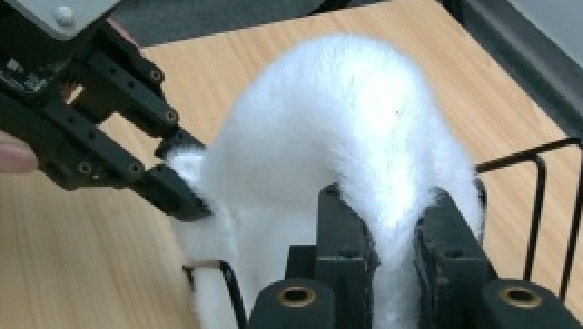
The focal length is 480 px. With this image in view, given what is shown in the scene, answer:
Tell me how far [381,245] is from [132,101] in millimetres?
191

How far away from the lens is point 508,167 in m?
0.412

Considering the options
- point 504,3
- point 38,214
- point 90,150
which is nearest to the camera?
point 90,150

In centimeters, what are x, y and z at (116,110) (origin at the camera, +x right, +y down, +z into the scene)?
(-8.9, -2.8, 26.0)

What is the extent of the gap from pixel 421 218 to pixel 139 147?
0.334 meters

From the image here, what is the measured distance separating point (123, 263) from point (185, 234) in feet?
0.271

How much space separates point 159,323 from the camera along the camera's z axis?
30.8 centimetres

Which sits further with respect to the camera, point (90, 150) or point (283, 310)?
point (90, 150)

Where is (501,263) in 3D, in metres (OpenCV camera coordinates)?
(0.160, 0.075, 0.351)

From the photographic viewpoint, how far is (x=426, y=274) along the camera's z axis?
82mm

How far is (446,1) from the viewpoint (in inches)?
54.10

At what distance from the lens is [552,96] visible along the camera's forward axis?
4.670ft

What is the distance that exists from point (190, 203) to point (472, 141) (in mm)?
286

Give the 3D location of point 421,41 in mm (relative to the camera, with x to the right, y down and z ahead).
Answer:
(140, -132, 513)

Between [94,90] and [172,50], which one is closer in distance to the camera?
[94,90]

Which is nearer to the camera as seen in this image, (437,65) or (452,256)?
(452,256)

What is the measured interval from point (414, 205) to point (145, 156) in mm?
324

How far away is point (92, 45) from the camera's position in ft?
0.795

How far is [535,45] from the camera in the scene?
1.482 metres

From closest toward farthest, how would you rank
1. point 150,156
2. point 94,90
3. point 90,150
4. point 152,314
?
point 90,150 < point 94,90 < point 152,314 < point 150,156

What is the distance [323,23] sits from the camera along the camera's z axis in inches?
20.23

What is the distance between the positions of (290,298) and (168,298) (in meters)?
0.268

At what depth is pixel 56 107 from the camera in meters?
0.220
